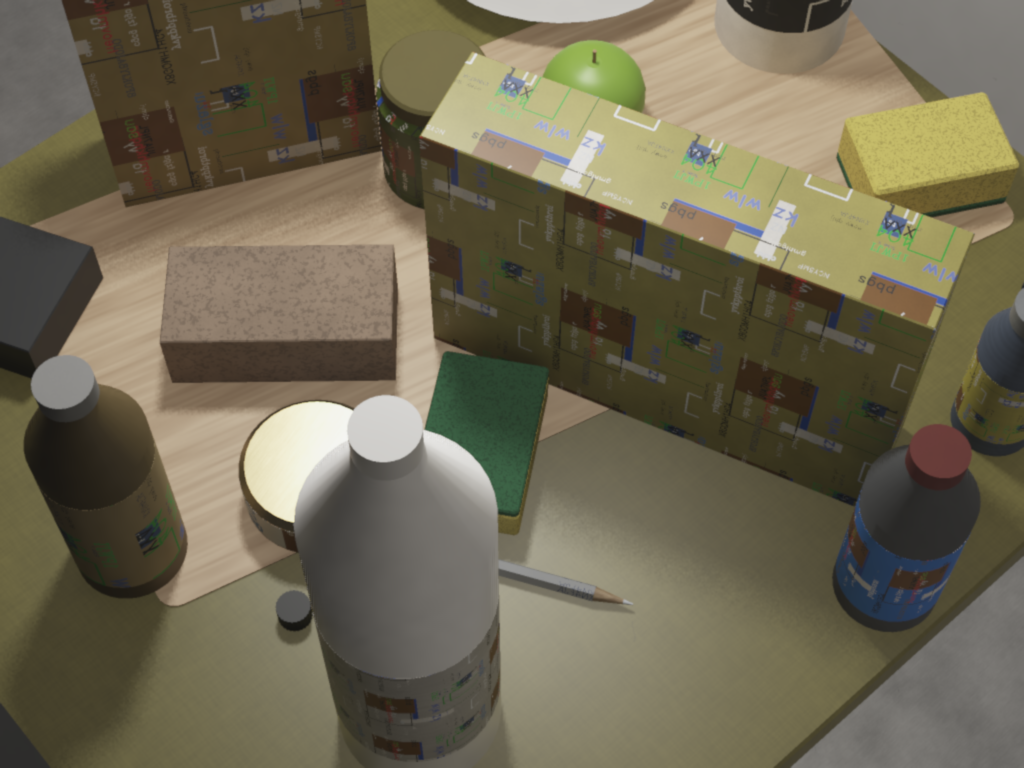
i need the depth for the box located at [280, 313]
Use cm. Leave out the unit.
106.5
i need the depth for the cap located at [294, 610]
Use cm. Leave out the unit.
101.0
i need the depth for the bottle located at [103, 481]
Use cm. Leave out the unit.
91.4
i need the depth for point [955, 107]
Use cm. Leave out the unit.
115.0
